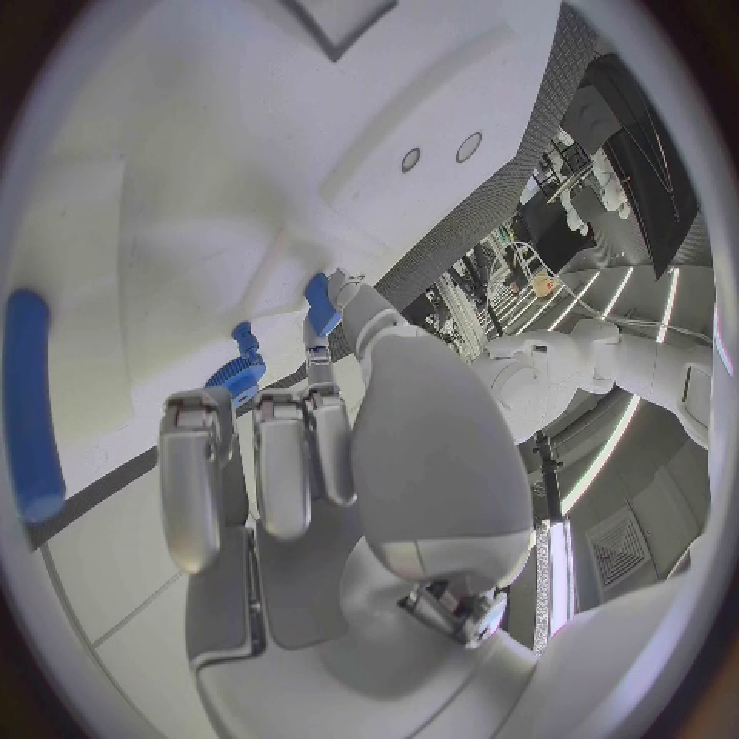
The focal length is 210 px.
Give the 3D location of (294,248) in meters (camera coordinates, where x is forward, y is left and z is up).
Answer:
(0.098, 0.035, 0.051)

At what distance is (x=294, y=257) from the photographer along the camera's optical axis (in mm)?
104

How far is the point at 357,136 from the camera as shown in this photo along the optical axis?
0.205ft

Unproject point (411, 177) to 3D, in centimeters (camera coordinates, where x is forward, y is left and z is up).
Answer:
(10.0, -2.9, 9.0)

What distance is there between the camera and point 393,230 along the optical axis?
14.4cm

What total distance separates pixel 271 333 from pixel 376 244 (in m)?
0.103

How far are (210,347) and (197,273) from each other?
0.059 m

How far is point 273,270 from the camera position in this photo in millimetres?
102

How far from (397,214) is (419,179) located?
1.08 inches

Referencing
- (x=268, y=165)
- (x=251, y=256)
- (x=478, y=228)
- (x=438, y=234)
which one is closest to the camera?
(x=268, y=165)

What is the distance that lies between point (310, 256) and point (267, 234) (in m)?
0.033

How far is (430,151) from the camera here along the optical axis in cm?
8.5

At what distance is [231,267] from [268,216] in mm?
26

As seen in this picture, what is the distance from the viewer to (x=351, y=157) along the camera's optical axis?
7.0 cm

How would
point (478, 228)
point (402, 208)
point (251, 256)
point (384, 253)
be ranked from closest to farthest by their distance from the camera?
point (251, 256) → point (402, 208) → point (384, 253) → point (478, 228)

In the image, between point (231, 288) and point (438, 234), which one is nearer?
point (231, 288)

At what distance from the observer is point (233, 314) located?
0.108 meters

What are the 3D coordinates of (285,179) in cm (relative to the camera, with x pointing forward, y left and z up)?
(6.3, 2.9, 5.8)

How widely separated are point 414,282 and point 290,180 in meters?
0.378

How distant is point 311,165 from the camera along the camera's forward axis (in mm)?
64

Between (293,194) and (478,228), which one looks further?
(478,228)

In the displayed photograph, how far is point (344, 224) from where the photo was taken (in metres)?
0.106

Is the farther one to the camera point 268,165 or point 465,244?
point 465,244
